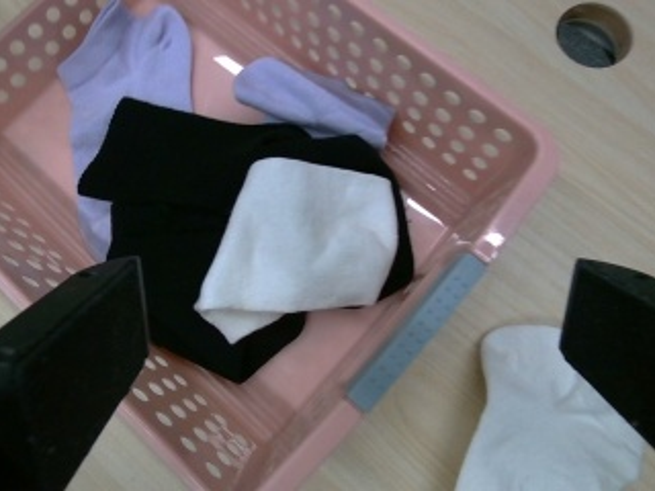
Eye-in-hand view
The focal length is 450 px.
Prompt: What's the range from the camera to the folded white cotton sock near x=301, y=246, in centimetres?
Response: 22.8 centimetres

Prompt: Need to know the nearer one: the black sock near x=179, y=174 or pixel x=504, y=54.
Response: The black sock near x=179, y=174

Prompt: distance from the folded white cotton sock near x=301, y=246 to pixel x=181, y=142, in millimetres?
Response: 109 millimetres

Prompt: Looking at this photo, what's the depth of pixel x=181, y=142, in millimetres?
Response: 271 millimetres

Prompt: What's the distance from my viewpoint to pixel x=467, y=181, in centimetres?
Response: 26.1 centimetres

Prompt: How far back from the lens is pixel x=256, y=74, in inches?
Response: 10.4 inches

